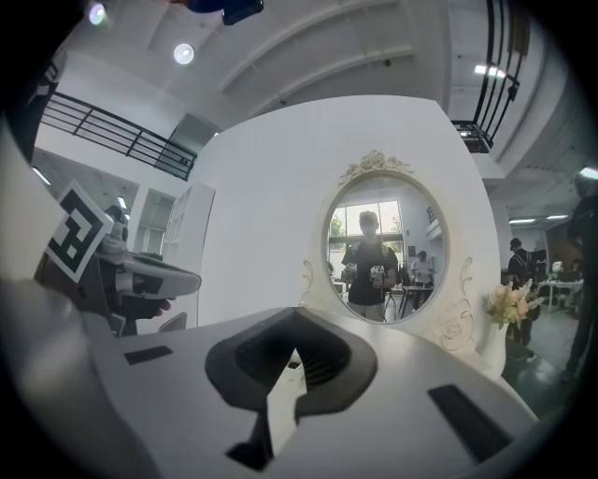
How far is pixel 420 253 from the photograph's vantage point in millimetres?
392

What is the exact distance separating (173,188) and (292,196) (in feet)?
11.736

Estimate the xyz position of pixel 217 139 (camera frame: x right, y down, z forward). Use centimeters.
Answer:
(-154.6, -187.0, 216.4)

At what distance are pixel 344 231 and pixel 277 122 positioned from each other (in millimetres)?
1210

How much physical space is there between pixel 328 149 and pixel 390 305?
76.3 cm

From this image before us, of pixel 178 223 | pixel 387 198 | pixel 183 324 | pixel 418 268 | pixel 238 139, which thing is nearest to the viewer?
pixel 418 268

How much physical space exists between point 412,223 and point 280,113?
1.434m

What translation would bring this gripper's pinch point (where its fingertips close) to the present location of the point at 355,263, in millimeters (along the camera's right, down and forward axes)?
(221, 43, 394)

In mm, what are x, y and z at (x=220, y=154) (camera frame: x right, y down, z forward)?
(-1123, -1191, 1710)

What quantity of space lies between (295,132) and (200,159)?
2926mm

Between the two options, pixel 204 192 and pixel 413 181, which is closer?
pixel 413 181

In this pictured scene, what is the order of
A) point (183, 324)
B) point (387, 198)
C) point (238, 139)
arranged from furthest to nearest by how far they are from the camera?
1. point (238, 139)
2. point (183, 324)
3. point (387, 198)

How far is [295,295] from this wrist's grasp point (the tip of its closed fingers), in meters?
0.519

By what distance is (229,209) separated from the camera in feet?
3.598

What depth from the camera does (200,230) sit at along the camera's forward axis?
4.170 feet

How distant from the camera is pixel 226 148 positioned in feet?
5.337

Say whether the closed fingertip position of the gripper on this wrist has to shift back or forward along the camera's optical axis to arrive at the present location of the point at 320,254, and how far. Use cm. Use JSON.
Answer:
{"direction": "forward", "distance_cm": 45.0}

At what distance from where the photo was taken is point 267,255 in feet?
2.389

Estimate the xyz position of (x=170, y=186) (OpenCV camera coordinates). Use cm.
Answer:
(-298.5, -119.4, 252.7)

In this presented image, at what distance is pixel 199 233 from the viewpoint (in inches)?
49.49

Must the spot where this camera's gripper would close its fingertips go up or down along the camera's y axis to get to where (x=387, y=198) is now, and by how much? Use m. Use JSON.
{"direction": "up", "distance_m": 0.204}

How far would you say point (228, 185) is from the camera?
4.022 ft

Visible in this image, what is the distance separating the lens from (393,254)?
439mm

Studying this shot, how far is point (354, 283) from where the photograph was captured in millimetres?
486

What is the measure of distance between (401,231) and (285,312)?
1.696ft

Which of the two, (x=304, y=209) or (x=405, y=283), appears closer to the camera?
(x=405, y=283)
